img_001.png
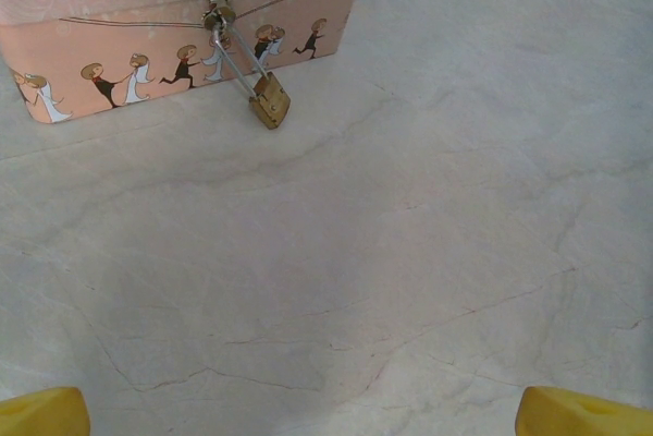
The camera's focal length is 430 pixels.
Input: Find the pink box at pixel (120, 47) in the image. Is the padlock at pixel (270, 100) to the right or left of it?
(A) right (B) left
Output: A
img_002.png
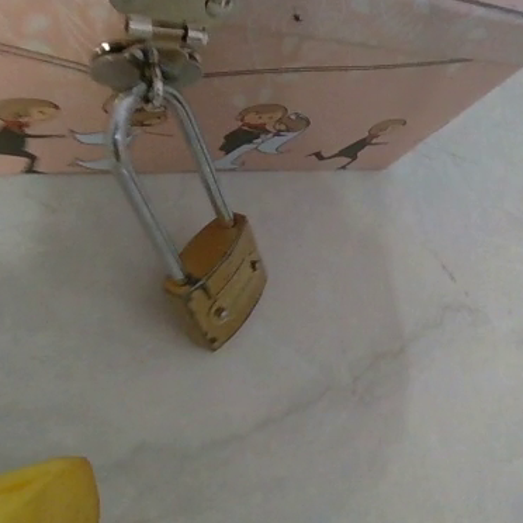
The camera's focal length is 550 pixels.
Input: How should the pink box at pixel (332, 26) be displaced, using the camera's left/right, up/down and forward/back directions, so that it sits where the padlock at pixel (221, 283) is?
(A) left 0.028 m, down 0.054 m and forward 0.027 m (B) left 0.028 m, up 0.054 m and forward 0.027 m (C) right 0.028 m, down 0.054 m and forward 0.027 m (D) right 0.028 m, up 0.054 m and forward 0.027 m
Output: A
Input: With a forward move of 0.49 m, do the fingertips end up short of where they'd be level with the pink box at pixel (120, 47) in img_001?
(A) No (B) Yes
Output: A
